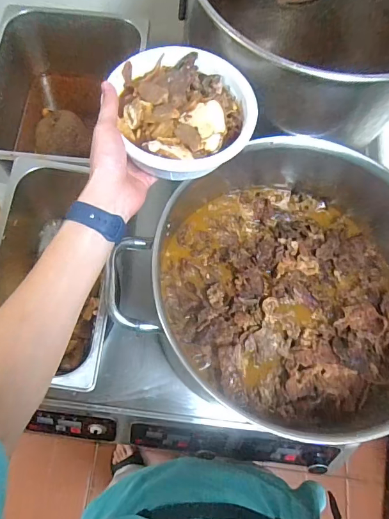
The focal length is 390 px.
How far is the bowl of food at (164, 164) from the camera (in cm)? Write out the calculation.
Opposite edges: (106, 81), (248, 81)
Real size ≈ 16.8 cm
Size in the image = 248 - 106 = 142 px
Depth = focal length · real size / size in the image = 390 · 16.8 / 142 = 46.1 cm
